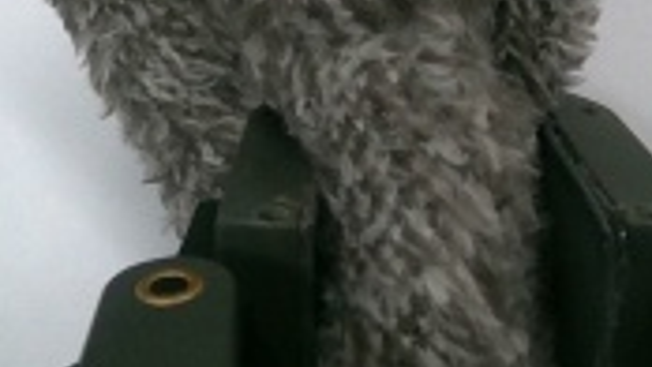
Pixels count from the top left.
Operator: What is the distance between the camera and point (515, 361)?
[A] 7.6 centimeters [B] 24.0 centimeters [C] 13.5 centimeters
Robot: [A]
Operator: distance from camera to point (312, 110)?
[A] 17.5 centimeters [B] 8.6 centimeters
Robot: [B]
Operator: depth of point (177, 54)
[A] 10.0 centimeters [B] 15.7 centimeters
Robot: [A]
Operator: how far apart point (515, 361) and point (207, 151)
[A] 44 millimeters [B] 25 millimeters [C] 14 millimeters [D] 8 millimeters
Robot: [A]
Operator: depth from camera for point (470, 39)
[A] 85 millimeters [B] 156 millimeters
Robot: [A]
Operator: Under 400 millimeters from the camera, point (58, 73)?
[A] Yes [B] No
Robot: [A]
